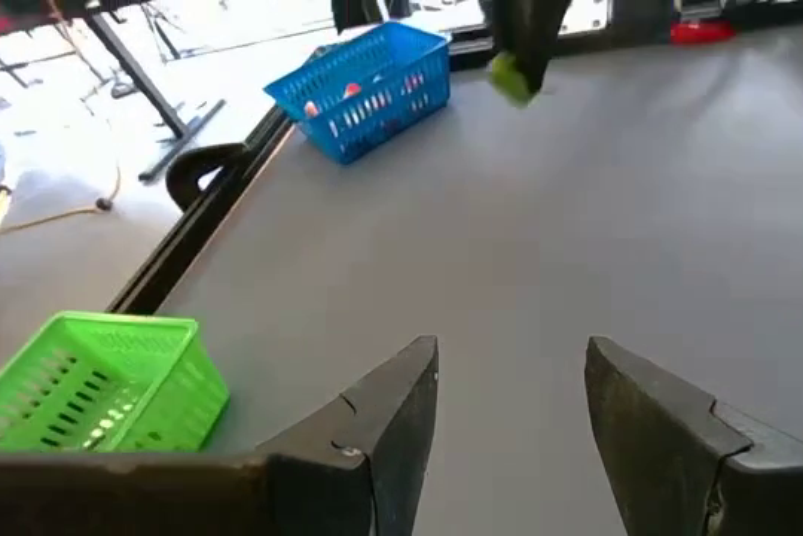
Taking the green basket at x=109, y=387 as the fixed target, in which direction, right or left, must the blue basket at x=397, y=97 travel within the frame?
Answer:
left
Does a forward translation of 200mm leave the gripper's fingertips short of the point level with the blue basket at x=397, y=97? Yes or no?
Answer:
yes
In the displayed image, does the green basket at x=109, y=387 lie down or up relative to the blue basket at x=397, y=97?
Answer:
down
